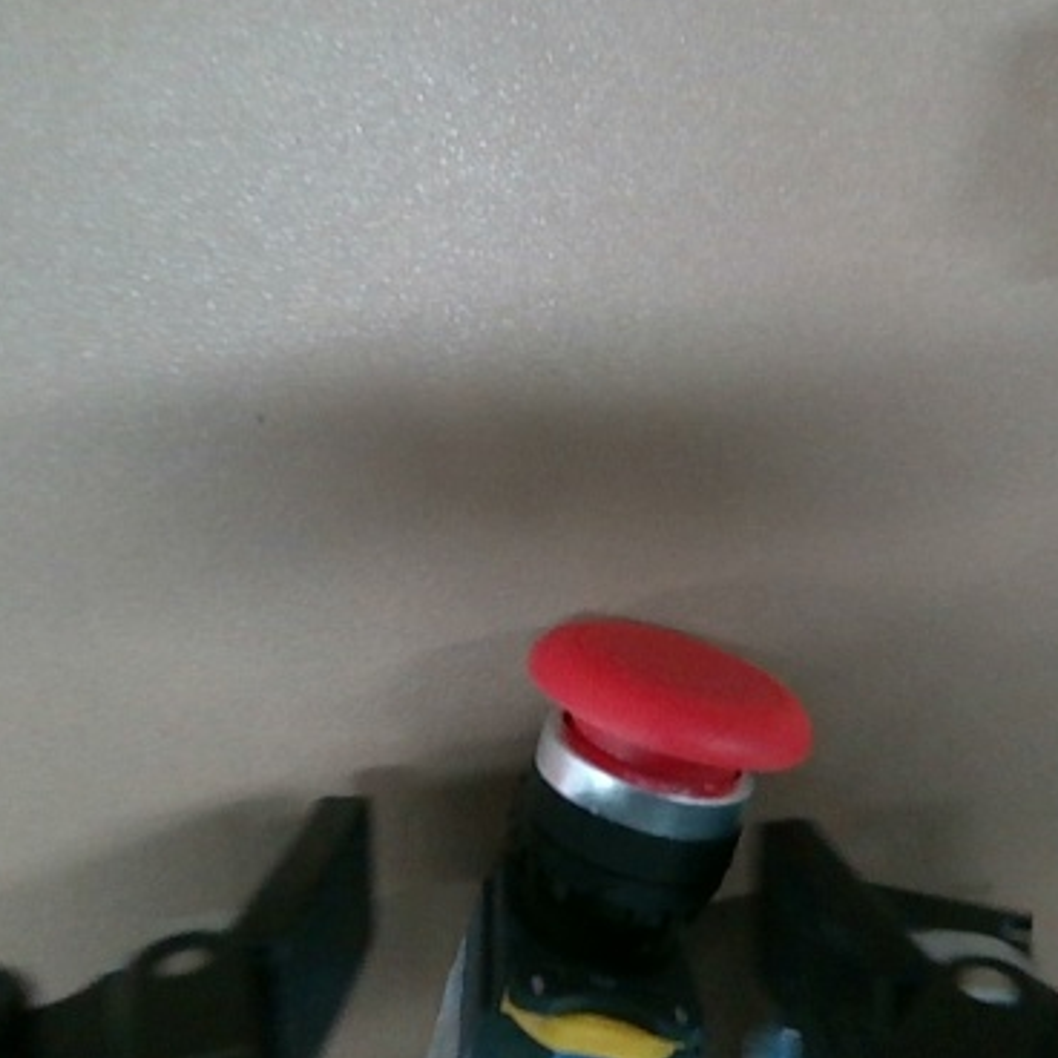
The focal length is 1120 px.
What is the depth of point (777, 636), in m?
0.17
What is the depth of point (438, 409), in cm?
15.6
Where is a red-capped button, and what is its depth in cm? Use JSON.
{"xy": [665, 697], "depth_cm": 14.8}
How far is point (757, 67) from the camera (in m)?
0.16
